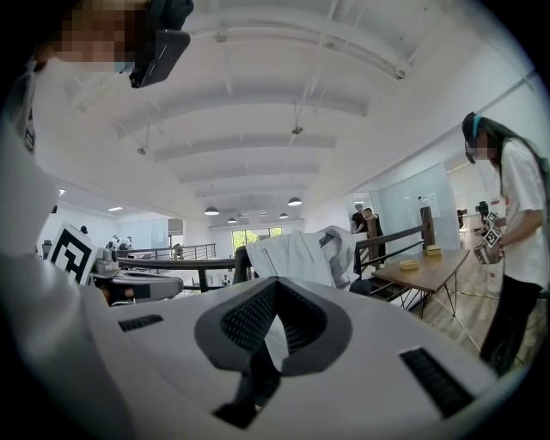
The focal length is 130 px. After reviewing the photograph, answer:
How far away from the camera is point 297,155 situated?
13.809 ft

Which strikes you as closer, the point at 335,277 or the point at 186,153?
the point at 335,277

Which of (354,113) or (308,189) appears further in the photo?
(308,189)

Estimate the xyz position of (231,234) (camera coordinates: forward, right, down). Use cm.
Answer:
(677.9, -236.9, 98.0)

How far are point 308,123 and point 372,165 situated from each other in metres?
1.911

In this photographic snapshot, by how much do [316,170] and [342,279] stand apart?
5.381 m

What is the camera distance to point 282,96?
207.1 centimetres

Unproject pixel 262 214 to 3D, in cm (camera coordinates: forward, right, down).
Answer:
(724.5, -72.2, -9.6)

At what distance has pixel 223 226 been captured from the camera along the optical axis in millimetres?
6834

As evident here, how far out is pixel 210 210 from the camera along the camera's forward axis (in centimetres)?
524.3

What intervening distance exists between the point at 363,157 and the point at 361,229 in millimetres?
2033

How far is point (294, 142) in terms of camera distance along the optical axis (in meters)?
3.555

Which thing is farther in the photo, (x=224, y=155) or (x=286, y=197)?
(x=286, y=197)

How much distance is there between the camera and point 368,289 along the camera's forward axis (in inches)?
13.62

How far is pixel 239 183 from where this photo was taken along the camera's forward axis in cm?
539.4

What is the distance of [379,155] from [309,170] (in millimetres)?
2867

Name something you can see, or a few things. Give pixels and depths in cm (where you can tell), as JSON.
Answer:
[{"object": "wooden table", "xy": [427, 269]}, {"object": "garment", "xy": [299, 255], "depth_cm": 22.5}]

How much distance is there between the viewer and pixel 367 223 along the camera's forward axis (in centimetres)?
310.8
